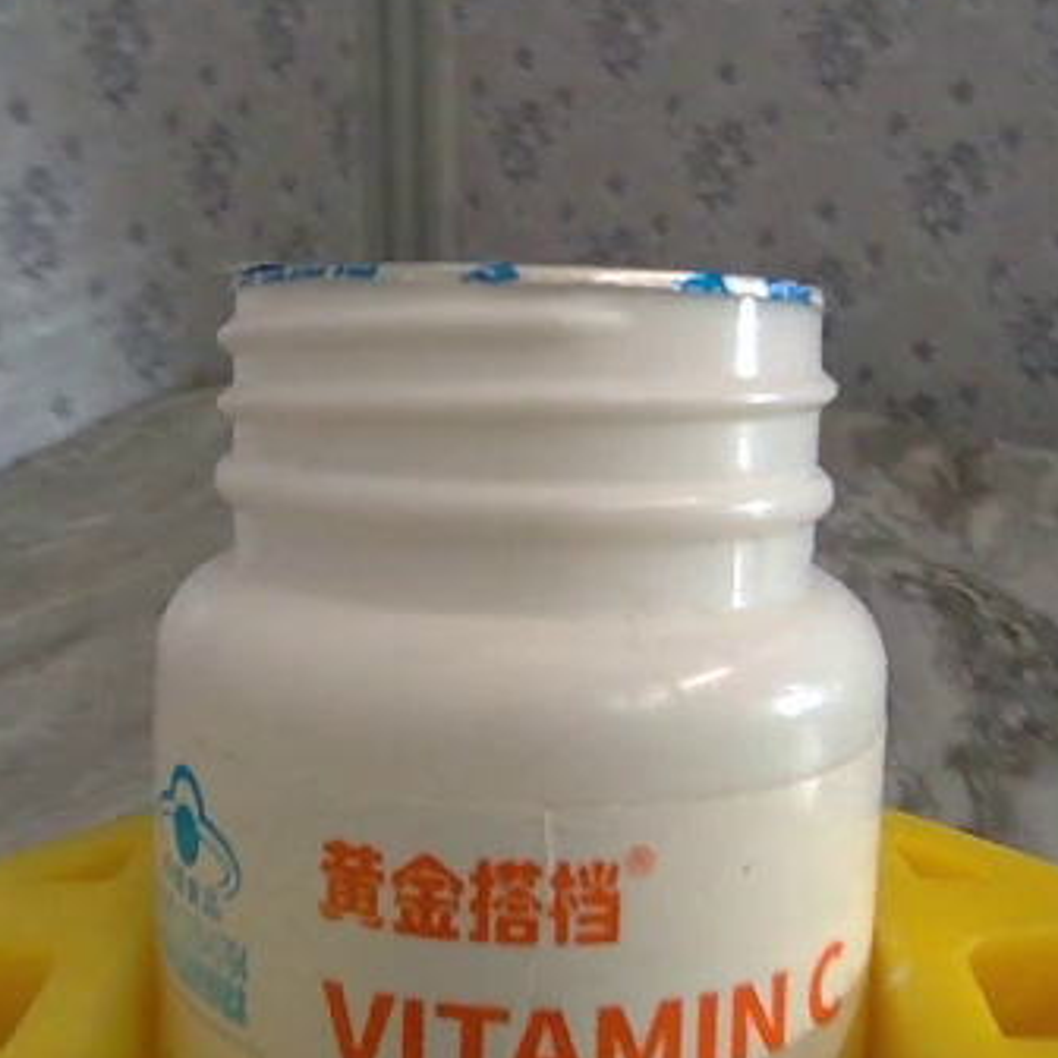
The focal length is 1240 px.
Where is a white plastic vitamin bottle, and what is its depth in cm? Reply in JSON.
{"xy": [521, 694], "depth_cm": 5.7}
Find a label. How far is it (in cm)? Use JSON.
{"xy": [410, 987], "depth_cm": 5.8}
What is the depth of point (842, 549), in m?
0.47
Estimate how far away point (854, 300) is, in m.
0.64
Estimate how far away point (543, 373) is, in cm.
5.8
